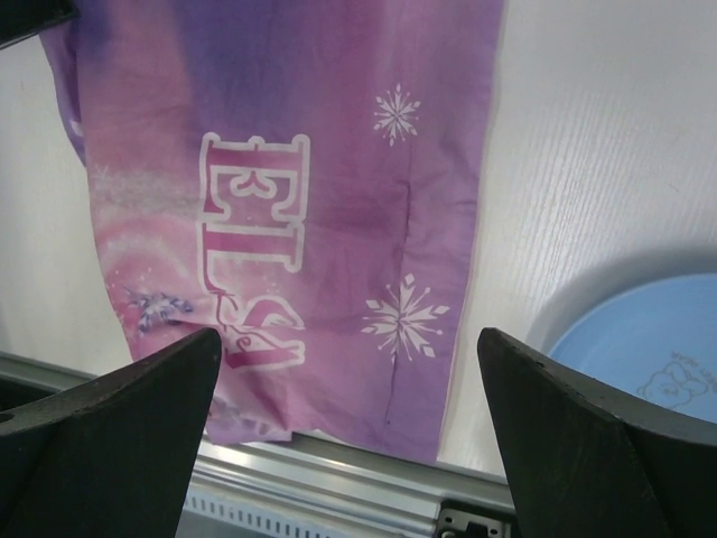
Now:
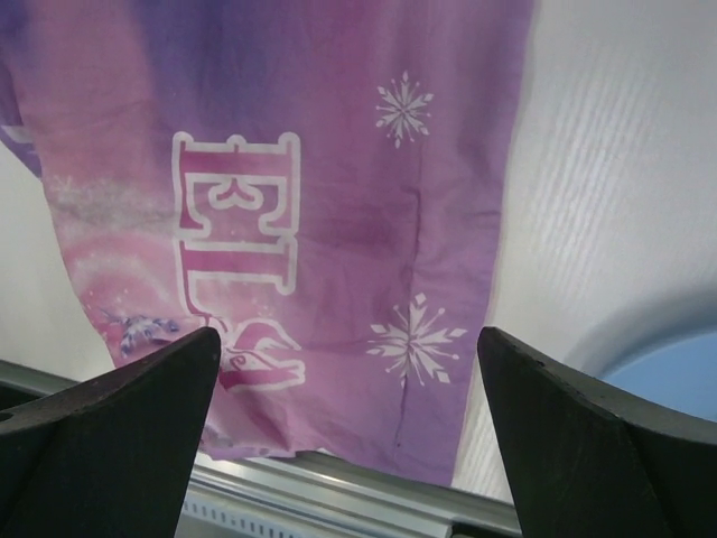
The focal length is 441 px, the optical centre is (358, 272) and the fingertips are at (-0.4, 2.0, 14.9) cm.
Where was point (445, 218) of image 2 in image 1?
[431, 205]
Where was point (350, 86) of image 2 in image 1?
[352, 96]
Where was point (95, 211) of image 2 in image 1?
[128, 196]
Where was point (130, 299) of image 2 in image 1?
[153, 277]
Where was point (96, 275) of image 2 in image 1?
[124, 254]
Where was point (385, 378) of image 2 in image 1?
[377, 355]
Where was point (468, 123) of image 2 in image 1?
[449, 126]
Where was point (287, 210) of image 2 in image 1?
[296, 199]
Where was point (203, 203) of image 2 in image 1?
[225, 191]
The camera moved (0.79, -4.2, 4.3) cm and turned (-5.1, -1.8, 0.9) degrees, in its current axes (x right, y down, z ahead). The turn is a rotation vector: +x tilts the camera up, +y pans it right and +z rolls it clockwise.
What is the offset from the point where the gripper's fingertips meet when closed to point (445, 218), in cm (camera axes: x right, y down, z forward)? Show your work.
Same point in image 1: (431, 205)
Lens distortion: small
Corrected for the turn = (431, 205) rotated by (5.1, 1.8, -0.9) degrees = (445, 162)
Shift in y = 162 − 218 = -56 px
Pixels from centre = 162 − 272 = -110 px
Depth = (focal length × move down − pixels from centre × move ahead) / shift = (441 × (-4.2) − (-110) × 4.3) / (-56) = (-1852.2 − (-473)) / (-56) = -1379.2 / (-56) = 24.6 cm
Right of the camera = (x − centre x) × depth / focal length = (445 − 358) × 24.6 / 441 = 4.9 cm
Down from the camera = (y − centre y) × depth / focal length = (218 − 272) × 24.6 / 441 = -3.0 cm
Offset = (right, down, depth) − fingertips = (4.9, -3.0, 24.6) − (-0.4, 2.0, 14.9) = (5.3, -5.0, 9.7) cm
Between the fingers? no
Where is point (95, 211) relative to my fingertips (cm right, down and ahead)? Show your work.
Same point in image 1: (128, 196)
Lens distortion: small
Corrected for the turn = (128, 196) rotated by (5.1, 1.8, -0.9) degrees = (140, 160)
Shift in y = 160 − 211 = -51 px
Pixels from centre = 160 − 272 = -112 px
Depth = (focal length × move down − pixels from centre × move ahead) / shift = (441 × (-4.2) − (-112) × 4.3) / (-51) = (-1852.2 − (-481.6)) / (-51) = -1370.6 / (-51) = 26.9 cm
Right of the camera ≈ -16.2 cm
Down from the camera ≈ -3.8 cm
Offset = (right, down, depth) − fingertips = (-16.2, -3.8, 26.9) − (-0.4, 2.0, 14.9) = (-15.8, -5.8, 12.0) cm
Between the fingers? no
